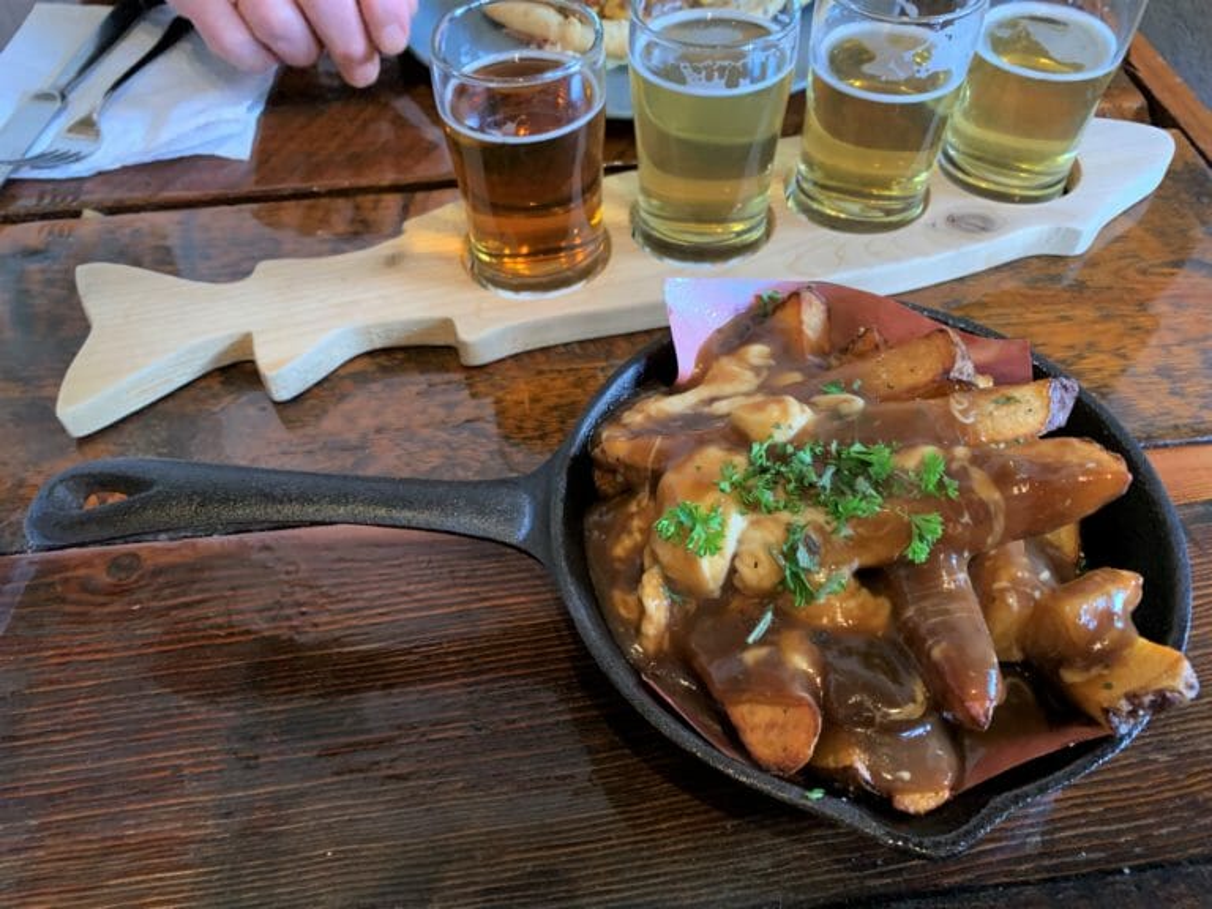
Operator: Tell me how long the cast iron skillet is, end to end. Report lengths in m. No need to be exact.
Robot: About 0.26 m
